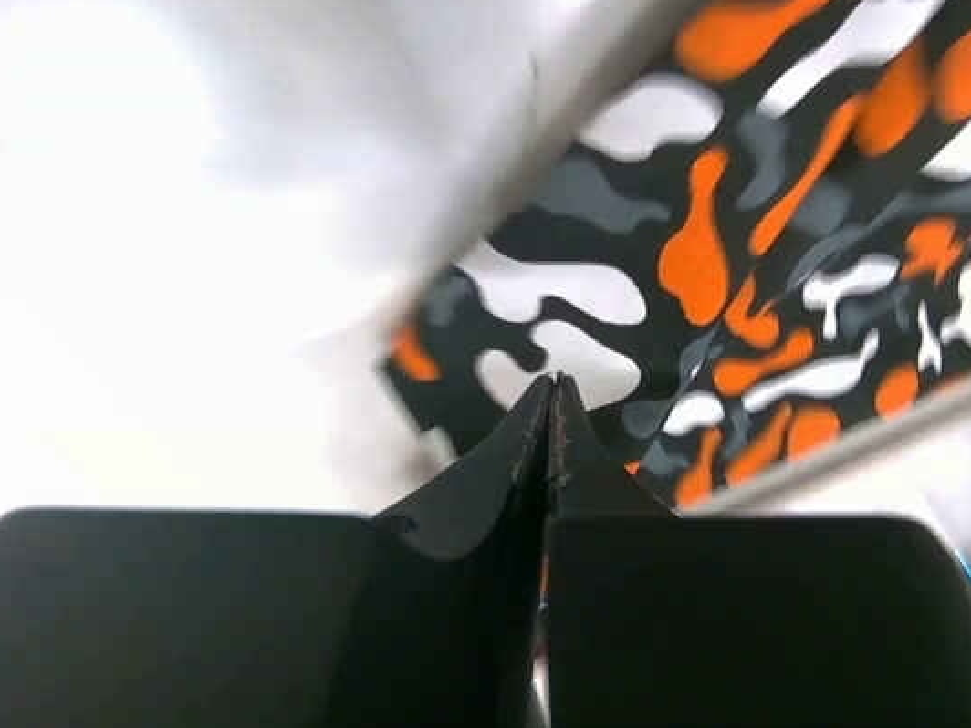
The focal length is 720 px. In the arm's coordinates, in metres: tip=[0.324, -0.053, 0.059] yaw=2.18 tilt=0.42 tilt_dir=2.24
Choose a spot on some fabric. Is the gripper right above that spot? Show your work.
Fabric: pixel (878, 176)
Spot straight below the gripper: (467, 214)
Gap right in the picture ≈ 0.106 m
Gap up in the picture ≈ 0.002 m
Picture right, in the arm's axes = (cos(yaw), sin(yaw)) = (cos(2.18), sin(2.18)) = (-0.572, 0.820)
Picture up, in the arm's axes = (-sin(yaw), cos(yaw)) = (-0.820, -0.572)
Move = gap right × picture right + gap up × picture up = 0.106 × (-0.572, 0.820) + 0.002 × (-0.820, -0.572) = (-0.062, 0.086) m
Target = tip + move = (0.324, -0.053) + (-0.062, 0.086) = (0.262, 0.033) m
Distance to move = √((-0.062)² + 0.086²) = 0.106 m
Lined up (within 0.02 m)? 0.106 ≥ 0.02, so no
